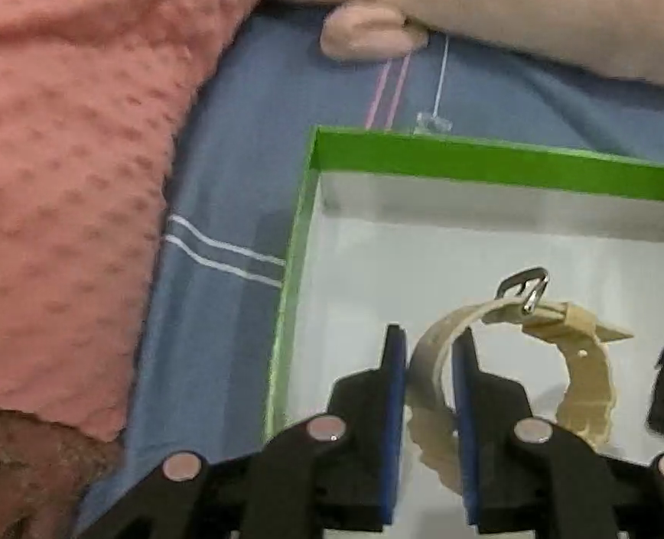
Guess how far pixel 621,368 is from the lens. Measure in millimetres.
239
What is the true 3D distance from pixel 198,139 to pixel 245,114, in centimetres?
4.1
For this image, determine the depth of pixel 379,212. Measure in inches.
11.3
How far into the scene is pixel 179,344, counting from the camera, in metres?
0.263
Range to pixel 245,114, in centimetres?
32.8
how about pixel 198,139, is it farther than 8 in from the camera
Yes.
